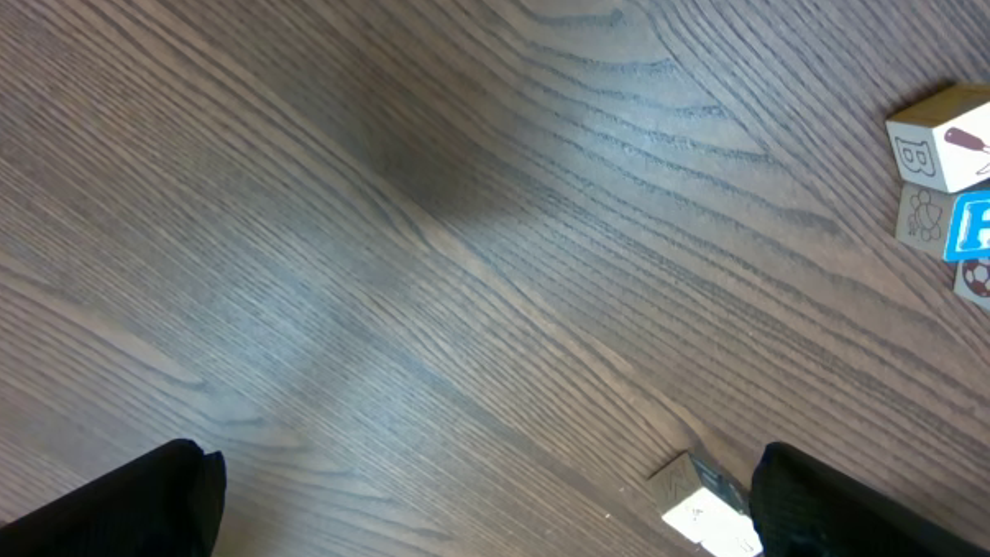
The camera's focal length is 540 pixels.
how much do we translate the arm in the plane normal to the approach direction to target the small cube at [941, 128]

Right 0.185 meters; up 0.036 meters.

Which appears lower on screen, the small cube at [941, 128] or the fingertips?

The fingertips.

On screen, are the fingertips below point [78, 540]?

No.

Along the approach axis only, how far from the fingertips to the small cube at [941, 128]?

Around 0.141 meters.

